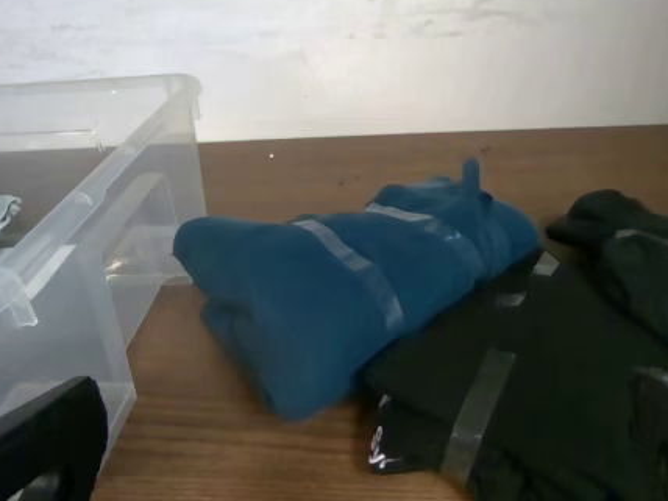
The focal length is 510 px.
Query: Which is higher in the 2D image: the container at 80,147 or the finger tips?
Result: the container at 80,147
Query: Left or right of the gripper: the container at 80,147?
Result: left
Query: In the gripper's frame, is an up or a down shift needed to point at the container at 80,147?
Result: down
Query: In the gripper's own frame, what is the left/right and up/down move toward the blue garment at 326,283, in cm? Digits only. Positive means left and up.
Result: [1.0, -7.0]
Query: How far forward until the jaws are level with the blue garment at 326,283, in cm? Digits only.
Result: 15.5
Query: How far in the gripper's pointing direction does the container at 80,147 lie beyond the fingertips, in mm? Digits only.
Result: 302
